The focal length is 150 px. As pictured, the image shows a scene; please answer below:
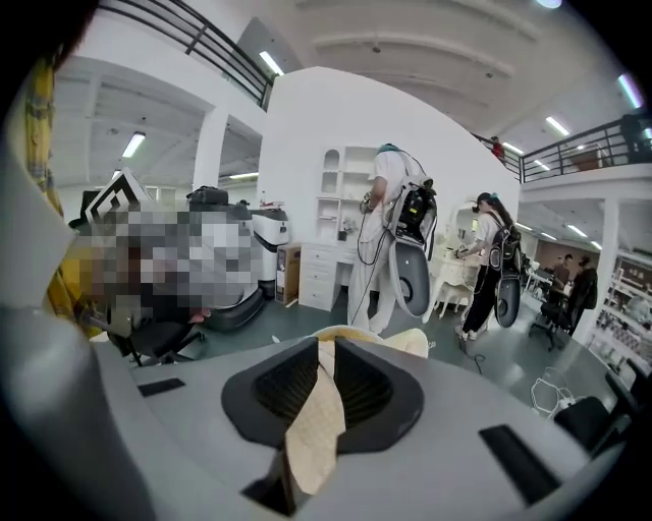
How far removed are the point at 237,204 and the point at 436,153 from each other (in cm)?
222.5

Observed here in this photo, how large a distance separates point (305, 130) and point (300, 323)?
7.931ft

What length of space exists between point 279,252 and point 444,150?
7.585ft

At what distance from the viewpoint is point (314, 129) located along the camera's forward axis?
169.1 centimetres

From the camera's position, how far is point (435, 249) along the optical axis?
5.377 feet

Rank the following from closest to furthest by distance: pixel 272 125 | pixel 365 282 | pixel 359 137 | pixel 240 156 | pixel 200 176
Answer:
1. pixel 365 282
2. pixel 200 176
3. pixel 359 137
4. pixel 272 125
5. pixel 240 156

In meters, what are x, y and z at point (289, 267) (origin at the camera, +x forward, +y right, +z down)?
(1.621, -0.405, 0.065)

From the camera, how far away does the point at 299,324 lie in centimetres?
140.6

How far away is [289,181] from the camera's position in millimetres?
1944

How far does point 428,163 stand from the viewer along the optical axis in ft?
4.748

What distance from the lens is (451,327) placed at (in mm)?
1390

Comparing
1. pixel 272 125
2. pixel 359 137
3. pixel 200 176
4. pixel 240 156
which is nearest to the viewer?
pixel 200 176

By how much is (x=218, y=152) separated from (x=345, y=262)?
6.483 ft

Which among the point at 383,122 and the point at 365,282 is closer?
the point at 365,282

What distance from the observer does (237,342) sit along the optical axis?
3.527 feet

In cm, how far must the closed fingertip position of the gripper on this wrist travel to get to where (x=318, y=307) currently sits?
163.2

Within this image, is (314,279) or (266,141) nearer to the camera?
(314,279)

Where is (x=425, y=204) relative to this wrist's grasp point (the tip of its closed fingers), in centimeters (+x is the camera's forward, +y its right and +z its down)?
(75.1, 63.5, -42.0)

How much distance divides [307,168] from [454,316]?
271.5 cm

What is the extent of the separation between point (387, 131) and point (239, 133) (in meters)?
2.308

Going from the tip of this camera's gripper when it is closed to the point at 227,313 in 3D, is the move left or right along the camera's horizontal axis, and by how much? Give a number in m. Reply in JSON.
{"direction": "left", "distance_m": 0.830}

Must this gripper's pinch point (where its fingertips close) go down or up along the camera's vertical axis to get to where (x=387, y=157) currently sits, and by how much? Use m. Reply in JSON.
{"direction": "up", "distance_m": 0.738}

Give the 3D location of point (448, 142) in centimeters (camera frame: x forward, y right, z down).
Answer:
(130.6, 148.6, -145.1)

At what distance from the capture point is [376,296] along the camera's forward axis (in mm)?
2039

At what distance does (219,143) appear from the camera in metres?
1.344

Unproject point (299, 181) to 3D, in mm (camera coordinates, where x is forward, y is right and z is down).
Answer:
(1905, -381, -1066)

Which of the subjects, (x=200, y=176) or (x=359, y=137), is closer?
(x=200, y=176)
